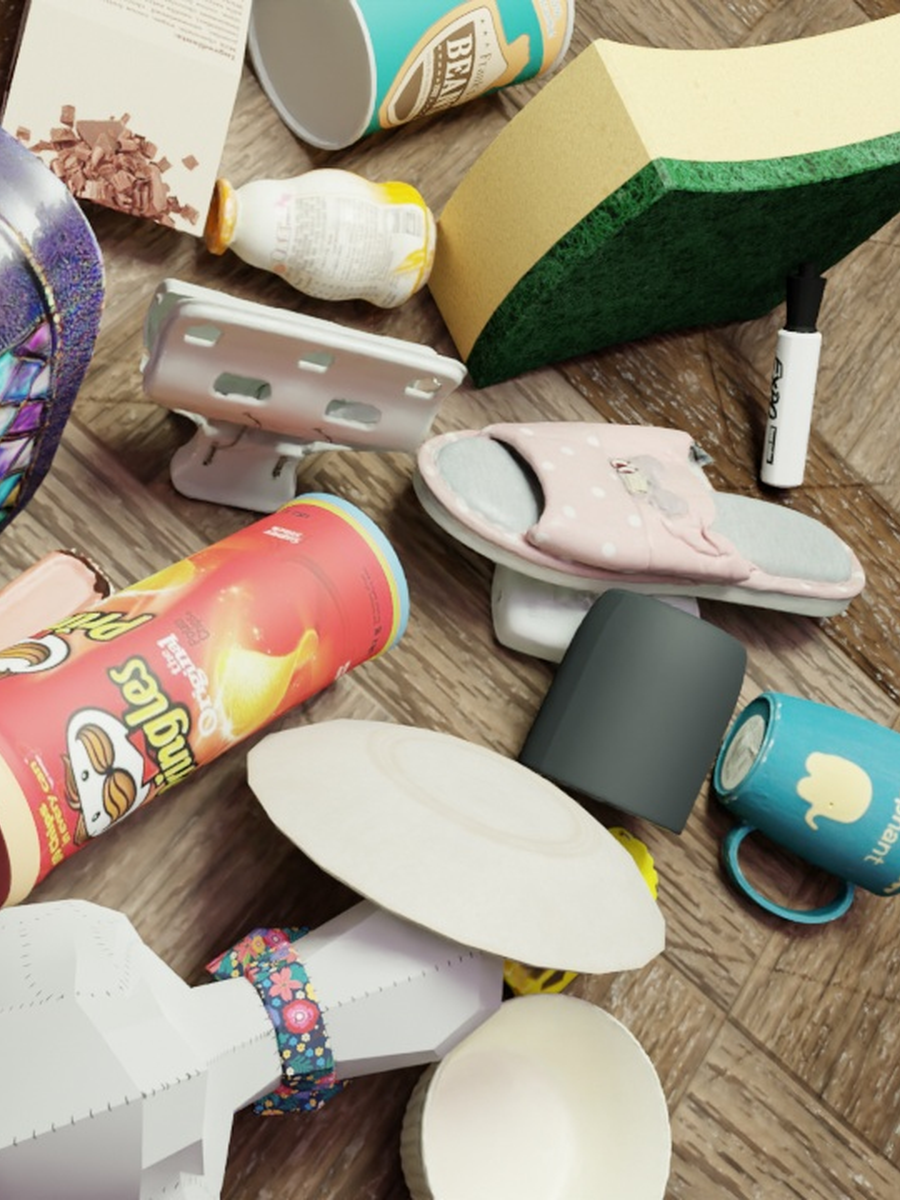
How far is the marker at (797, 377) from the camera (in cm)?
86.8
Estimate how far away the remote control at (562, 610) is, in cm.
78.6
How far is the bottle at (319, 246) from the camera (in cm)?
75.7
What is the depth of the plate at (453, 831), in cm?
63.8
